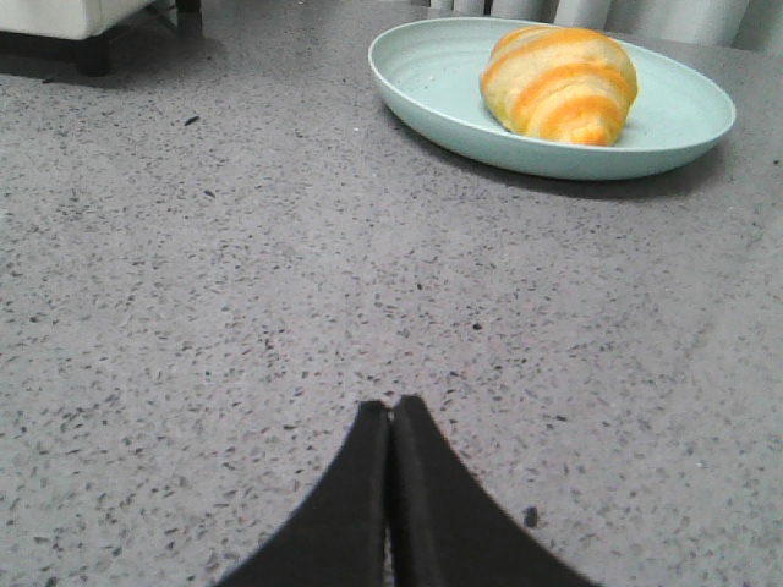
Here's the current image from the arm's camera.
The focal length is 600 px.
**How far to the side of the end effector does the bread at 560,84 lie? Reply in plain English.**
8.3 centimeters to the right or so.

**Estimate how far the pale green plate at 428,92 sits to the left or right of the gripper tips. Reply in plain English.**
2.3 centimeters to the right to line up with the pale green plate at 428,92.

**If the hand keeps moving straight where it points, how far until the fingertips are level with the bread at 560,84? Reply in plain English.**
Around 21.0 centimeters forward.

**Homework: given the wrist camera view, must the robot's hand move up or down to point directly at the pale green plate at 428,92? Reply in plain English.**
Go up.

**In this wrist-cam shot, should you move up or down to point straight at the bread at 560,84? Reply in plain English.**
Looks like up.

